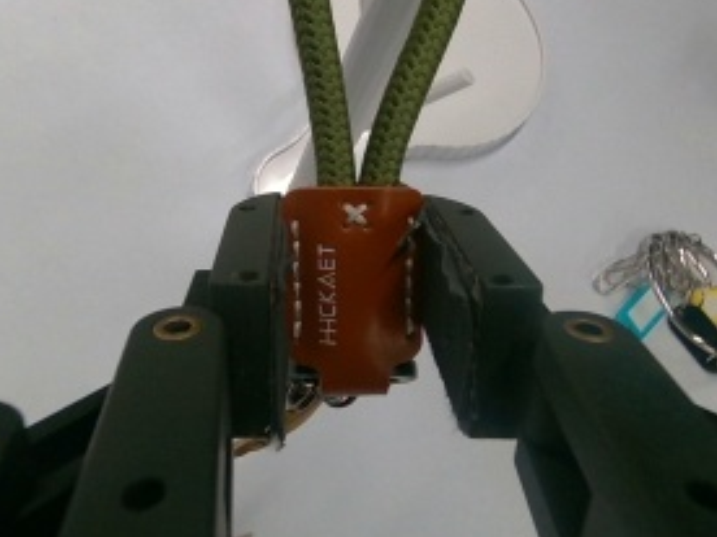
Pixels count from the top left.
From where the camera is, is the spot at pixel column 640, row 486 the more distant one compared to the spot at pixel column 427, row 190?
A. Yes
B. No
B.
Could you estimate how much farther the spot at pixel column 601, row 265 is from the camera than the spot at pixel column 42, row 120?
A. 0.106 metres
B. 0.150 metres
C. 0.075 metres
C.
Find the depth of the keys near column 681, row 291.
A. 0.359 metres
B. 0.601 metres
A.
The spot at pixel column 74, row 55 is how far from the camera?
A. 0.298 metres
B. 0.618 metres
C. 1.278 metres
A.
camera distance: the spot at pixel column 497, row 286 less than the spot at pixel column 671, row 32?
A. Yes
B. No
A.
